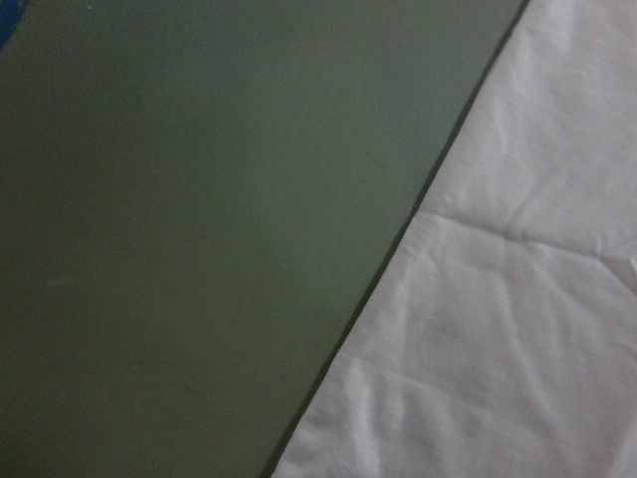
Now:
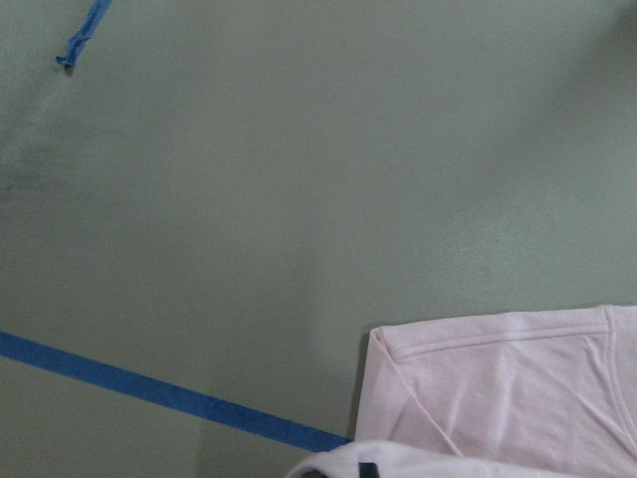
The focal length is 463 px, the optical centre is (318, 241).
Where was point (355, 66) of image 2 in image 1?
out of view
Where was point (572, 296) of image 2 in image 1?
out of view
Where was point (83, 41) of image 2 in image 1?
out of view
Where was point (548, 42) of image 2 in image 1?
out of view
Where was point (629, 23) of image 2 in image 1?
out of view
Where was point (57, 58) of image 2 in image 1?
out of view
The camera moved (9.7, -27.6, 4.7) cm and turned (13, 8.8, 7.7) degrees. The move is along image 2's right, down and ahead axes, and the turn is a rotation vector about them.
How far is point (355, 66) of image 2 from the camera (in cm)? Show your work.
Match in image 1: out of view, so can't triangulate
Estimated depth ≈ 29.4 cm
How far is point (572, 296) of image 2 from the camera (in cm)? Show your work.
Match in image 1: out of view, so can't triangulate
Estimated depth ≈ 26.1 cm
